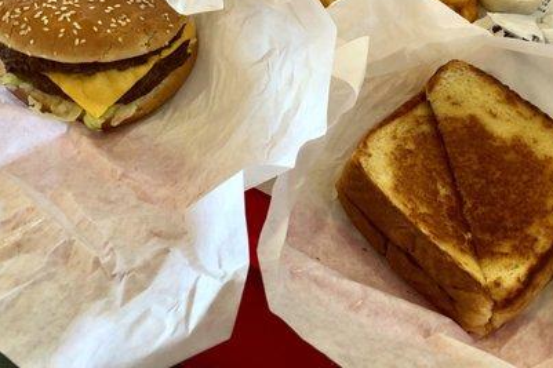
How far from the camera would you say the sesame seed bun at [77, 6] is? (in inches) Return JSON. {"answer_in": 23.1}
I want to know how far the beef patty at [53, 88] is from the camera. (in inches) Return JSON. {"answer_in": 23.3}
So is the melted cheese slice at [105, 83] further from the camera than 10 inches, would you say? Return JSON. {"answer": true}
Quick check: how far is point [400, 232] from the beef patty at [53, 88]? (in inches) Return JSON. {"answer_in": 8.5}
